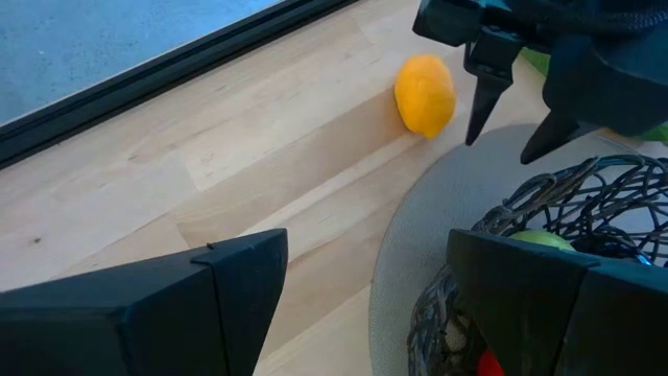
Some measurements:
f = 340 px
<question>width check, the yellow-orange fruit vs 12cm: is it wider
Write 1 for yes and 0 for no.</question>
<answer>0</answer>
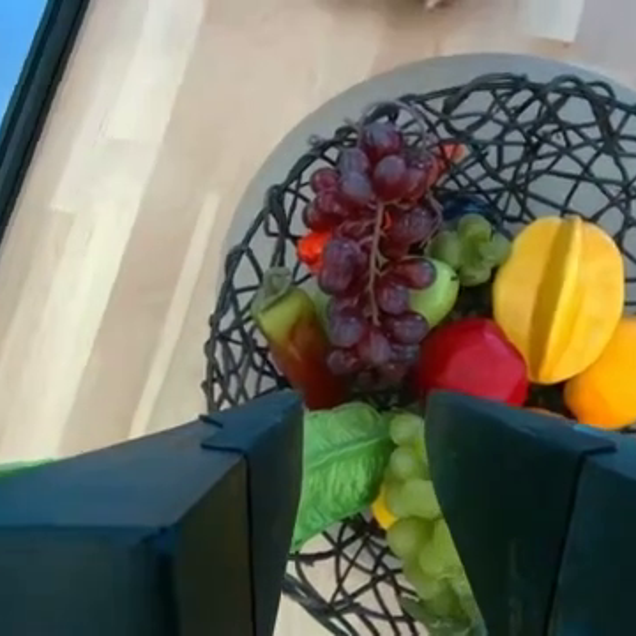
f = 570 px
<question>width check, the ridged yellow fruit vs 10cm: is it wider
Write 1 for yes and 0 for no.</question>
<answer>0</answer>
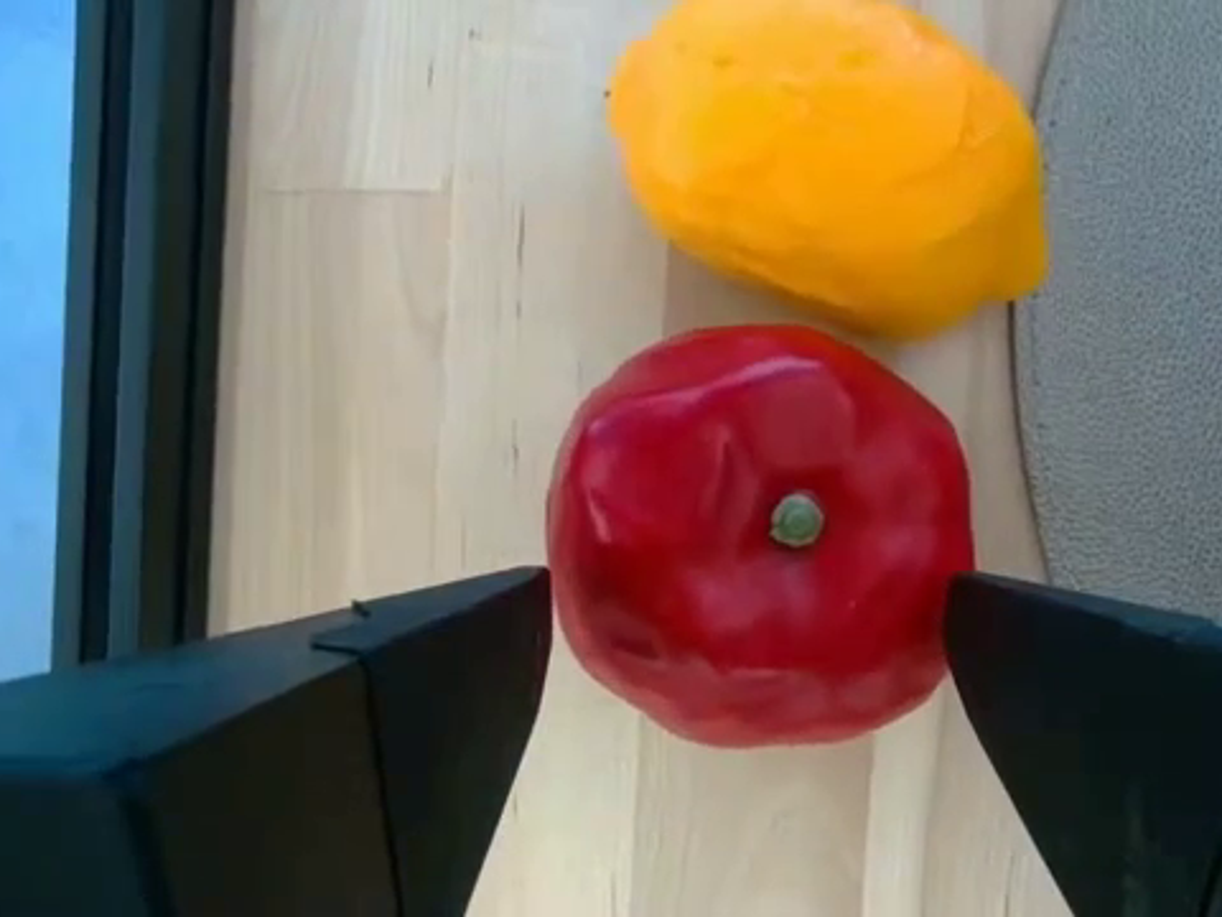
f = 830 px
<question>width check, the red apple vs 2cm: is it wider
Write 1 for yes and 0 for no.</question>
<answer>1</answer>
